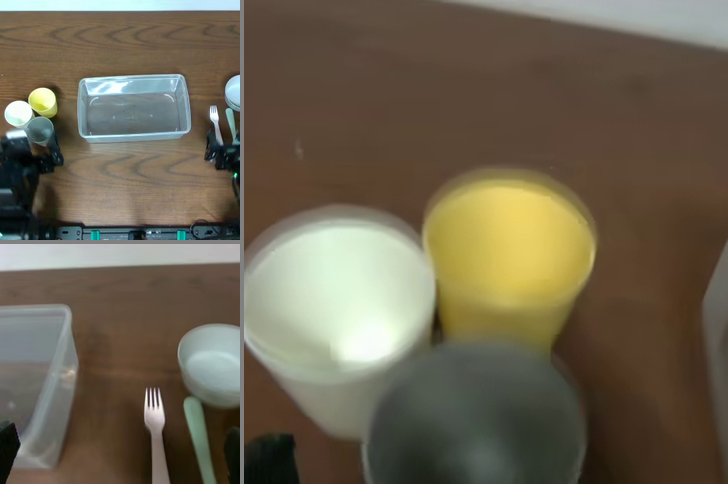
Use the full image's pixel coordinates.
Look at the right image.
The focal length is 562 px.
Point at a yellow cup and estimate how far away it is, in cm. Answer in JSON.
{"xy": [508, 250], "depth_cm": 30.2}
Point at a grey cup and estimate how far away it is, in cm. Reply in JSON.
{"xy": [473, 448], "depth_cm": 27.3}
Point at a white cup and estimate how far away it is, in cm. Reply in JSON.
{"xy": [337, 302], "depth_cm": 27.0}
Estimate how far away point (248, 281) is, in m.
0.23
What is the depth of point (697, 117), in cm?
49.1
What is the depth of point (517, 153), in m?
0.43
